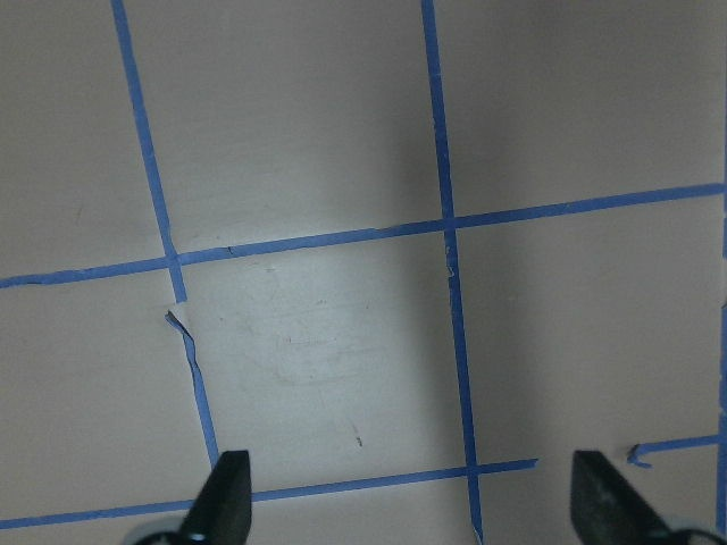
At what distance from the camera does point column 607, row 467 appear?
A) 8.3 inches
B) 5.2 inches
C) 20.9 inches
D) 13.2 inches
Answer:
B
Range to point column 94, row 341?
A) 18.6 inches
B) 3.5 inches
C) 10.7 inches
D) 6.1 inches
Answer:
A
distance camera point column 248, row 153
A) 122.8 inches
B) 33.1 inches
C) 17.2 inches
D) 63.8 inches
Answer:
C
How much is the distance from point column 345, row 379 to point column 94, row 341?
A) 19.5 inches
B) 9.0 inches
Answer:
B
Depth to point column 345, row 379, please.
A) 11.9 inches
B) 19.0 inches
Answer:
B
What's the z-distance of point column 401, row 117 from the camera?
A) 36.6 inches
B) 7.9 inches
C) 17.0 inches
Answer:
C
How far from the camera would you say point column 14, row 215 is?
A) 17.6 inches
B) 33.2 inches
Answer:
A
